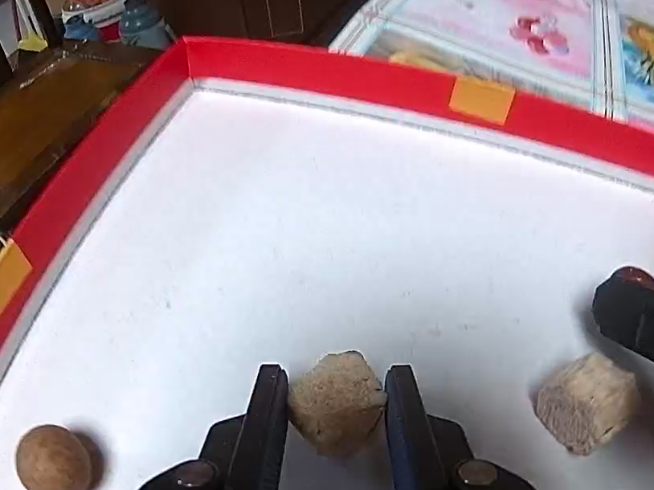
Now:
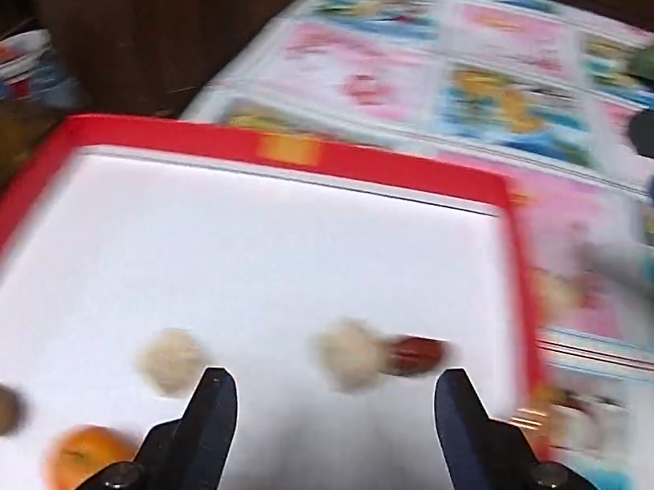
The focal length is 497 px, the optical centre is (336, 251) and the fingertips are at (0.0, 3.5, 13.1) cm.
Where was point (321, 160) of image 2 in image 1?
[508, 115]
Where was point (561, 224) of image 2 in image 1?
out of view
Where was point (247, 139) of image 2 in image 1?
[415, 79]
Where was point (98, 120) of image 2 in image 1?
[215, 47]
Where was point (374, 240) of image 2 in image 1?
[586, 230]
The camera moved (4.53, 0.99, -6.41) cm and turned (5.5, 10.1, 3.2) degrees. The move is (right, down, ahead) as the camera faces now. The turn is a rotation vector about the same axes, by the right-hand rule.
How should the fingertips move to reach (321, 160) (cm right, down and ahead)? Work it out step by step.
In image 1: (508, 115)
Lens distortion: too large to triangulate
Depth by eye ~ 26.4 cm
Right of the camera = (x - centre x) * depth / focal length = (321 - 336) * 26.4 / 497 = -0.8 cm
Down from the camera = (y - centre y) * depth / focal length = (160 - 251) * 26.4 / 497 = -4.8 cm
From the fingertips = (right, down, depth) - fingertips = (-0.8, -4.8, 26.4) - (0.0, 3.5, 13.1) = (-0.8, -8.3, 13.3) cm
Would the fingertips close on that exact spot? no
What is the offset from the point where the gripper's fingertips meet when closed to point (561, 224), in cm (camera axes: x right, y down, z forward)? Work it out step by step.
In image 1: out of view, so can't triangulate
Depth by eye ~ 27.9 cm
Right of the camera ~ 13.7 cm
Down from the camera ~ -1.6 cm
From the fingertips = (right, down, depth) - fingertips = (13.7, -1.6, 27.9) - (0.0, 3.5, 13.1) = (13.7, -5.1, 14.8) cm
Would the fingertips close on that exact spot? no
